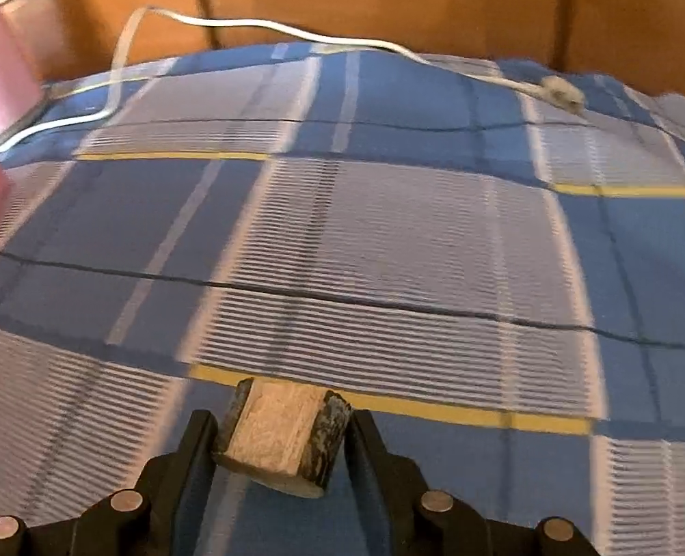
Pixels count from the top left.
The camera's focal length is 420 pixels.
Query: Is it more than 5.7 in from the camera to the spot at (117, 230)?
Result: yes
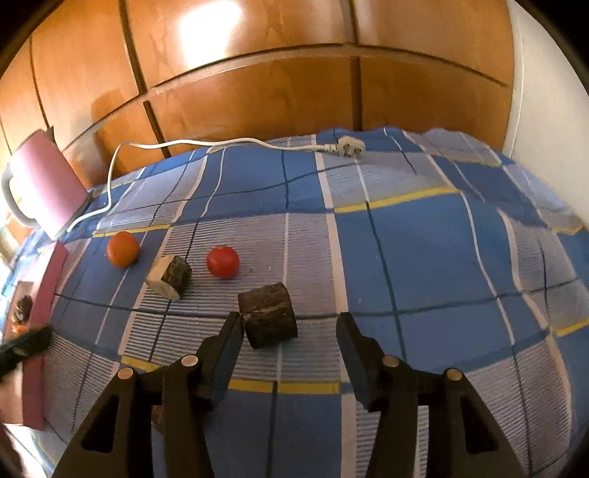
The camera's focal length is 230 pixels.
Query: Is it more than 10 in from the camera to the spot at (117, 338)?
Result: no
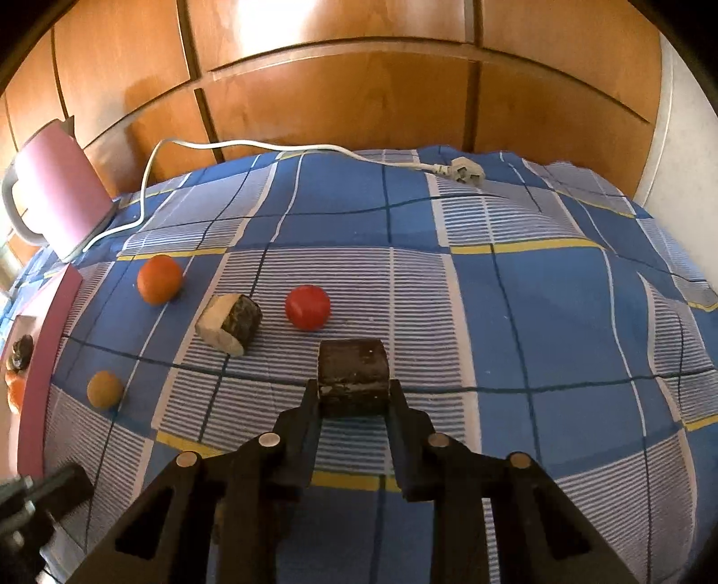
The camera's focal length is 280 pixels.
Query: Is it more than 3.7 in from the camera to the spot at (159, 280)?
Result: yes
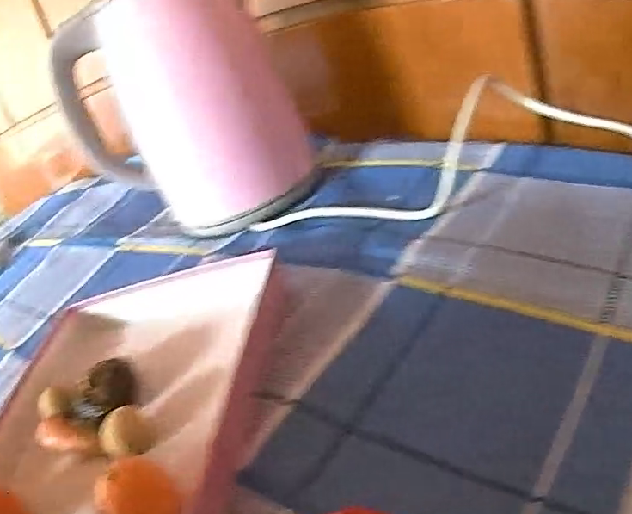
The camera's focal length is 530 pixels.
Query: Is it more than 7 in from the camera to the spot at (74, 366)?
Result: yes
